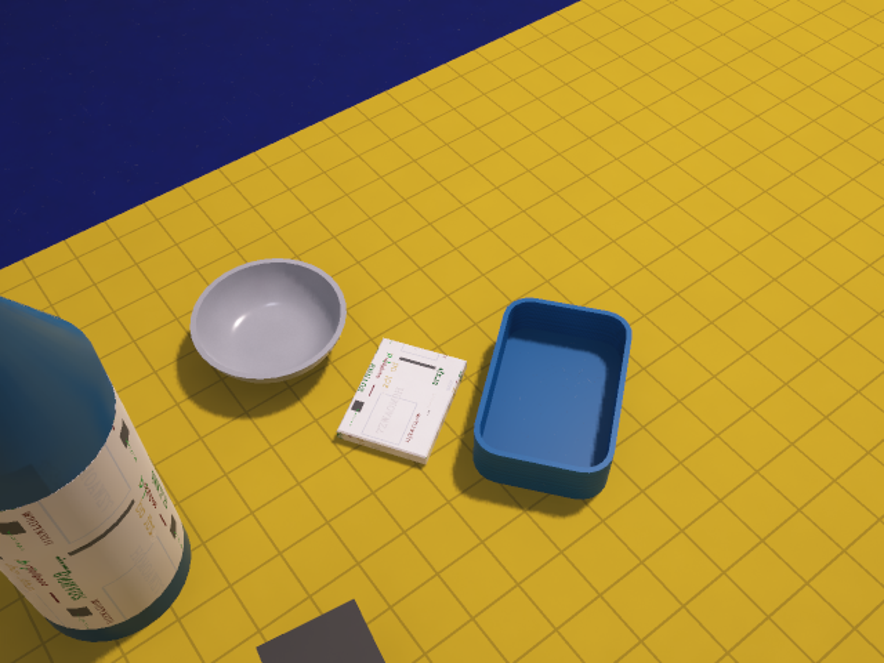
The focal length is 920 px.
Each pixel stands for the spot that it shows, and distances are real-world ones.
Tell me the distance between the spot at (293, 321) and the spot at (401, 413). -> 9 cm
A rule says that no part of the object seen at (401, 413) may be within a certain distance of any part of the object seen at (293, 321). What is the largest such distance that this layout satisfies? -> 2 cm
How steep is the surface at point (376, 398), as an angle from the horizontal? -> 0 degrees
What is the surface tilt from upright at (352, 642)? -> 90 degrees
